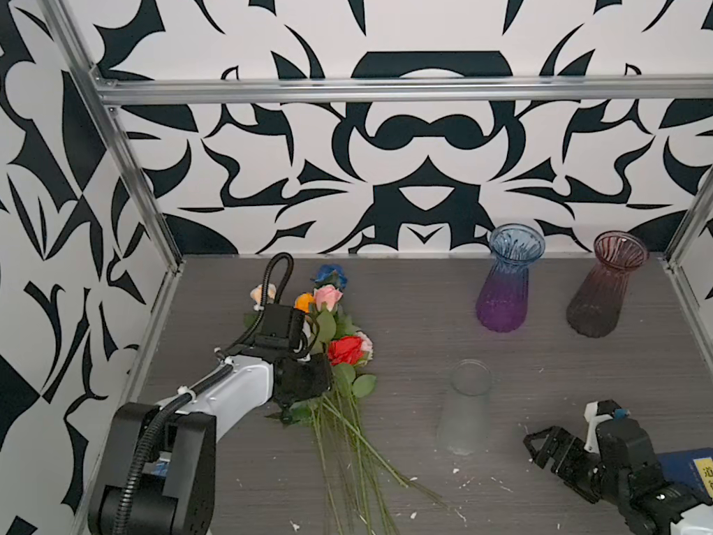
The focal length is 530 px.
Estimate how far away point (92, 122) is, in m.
0.983
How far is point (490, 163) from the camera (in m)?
1.109
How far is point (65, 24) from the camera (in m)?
0.862
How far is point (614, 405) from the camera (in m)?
0.827
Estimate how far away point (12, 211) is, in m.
0.772
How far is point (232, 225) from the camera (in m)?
1.216
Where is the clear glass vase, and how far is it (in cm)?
(462, 427), 94.0 cm
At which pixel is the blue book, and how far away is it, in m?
(704, 468), 0.896 m
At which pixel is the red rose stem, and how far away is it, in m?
(346, 351), 0.970 m
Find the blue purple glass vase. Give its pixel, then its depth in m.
(505, 291), 1.106 m
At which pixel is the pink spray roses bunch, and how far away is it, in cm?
(369, 495), 88.3 cm
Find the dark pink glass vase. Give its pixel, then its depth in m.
(596, 309), 1.057 m
